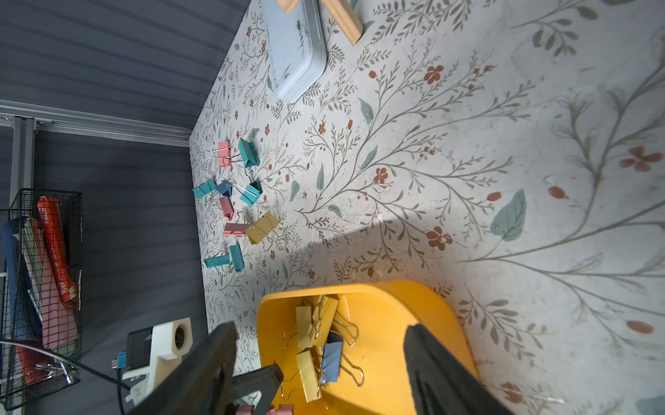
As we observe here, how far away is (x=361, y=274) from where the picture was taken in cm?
25.7

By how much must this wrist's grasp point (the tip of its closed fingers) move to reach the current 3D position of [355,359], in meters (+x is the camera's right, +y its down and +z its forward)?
(0.037, 0.114, 0.166)

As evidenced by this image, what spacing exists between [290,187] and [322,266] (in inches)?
4.79

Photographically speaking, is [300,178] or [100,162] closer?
[300,178]

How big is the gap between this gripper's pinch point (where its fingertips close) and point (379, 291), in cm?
7.6

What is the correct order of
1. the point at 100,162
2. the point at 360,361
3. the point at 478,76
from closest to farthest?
the point at 478,76
the point at 360,361
the point at 100,162

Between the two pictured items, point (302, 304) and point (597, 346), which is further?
point (302, 304)

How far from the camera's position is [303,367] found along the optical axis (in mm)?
297

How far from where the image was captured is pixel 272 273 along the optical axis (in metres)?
0.407

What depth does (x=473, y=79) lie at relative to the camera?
0.172m

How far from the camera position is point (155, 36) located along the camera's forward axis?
0.485 metres

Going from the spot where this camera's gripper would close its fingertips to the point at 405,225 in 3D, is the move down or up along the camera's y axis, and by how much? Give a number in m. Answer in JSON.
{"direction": "up", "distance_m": 0.031}

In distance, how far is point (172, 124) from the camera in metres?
0.761

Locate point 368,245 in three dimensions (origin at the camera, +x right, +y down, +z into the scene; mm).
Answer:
(49, 42, 249)

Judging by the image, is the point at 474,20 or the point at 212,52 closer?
the point at 474,20

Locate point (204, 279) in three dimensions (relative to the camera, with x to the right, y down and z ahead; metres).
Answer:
(-0.357, 0.218, 0.711)

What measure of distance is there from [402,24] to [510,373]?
0.896ft

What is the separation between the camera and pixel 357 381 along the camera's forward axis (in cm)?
25.9

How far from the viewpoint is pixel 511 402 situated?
0.160 metres

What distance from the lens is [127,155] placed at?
0.715 meters

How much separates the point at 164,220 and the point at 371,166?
732 millimetres

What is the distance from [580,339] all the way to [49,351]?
0.717 m

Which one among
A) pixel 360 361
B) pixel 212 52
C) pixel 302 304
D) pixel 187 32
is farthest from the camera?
pixel 212 52

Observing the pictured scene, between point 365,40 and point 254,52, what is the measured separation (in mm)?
277

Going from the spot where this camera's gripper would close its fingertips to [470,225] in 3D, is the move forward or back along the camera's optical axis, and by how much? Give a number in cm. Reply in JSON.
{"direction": "forward", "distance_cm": 8.1}

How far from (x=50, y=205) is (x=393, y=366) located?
687mm

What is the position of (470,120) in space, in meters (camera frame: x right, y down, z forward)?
(0.111, -0.058, 0.175)
